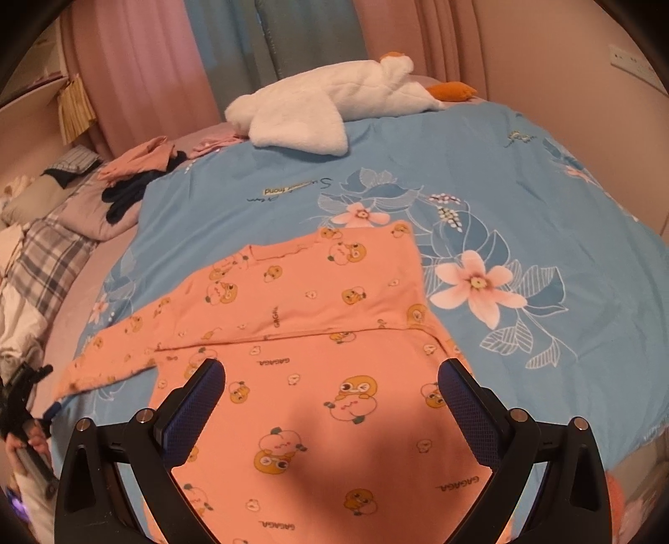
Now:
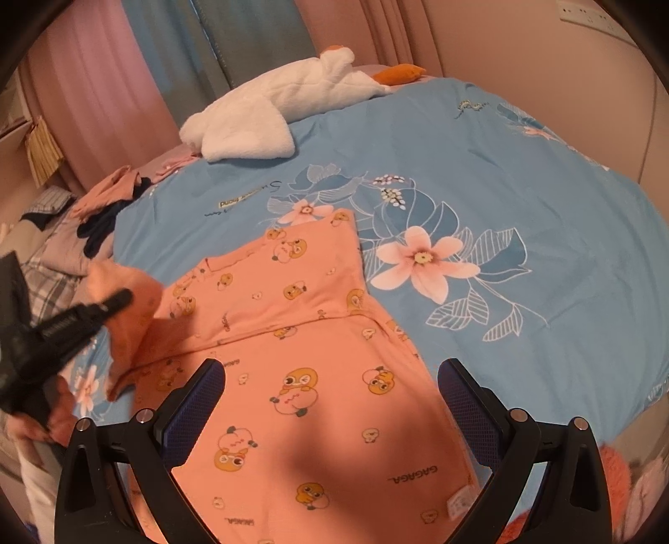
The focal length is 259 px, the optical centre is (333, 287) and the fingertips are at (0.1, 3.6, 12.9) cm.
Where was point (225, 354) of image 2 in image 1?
[272, 351]
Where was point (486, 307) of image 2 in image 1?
[531, 337]
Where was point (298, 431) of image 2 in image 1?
[352, 438]
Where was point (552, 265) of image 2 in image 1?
[585, 307]
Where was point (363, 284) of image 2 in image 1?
[425, 300]
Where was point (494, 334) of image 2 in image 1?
[535, 363]
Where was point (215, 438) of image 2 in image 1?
[255, 438]
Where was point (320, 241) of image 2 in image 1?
[381, 249]
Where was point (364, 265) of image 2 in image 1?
[424, 281]
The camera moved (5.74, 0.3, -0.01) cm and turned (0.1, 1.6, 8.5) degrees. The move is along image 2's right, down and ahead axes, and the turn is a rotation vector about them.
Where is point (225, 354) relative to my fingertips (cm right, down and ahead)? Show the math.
Same point in image 1: (272, 351)
Lens distortion: too large to triangulate
Depth ≈ 25.7 cm
Right of the camera ≈ -11.8 cm
Down from the camera ≈ 7.3 cm
Offset = (right, down, depth) − fingertips = (-11.8, 7.3, 25.7) − (0.1, 3.6, 12.9) = (-11.9, 3.7, 12.8) cm
Between the fingers? no
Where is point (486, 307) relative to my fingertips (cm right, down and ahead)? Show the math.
Same point in image 1: (531, 337)
Lens distortion: too large to triangulate
Depth ≈ 20.4 cm
Right of the camera ≈ 13.8 cm
Down from the camera ≈ 1.8 cm
Offset = (right, down, depth) − fingertips = (13.8, 1.8, 20.4) − (0.1, 3.6, 12.9) = (13.7, -1.8, 7.5) cm
Between the fingers? no
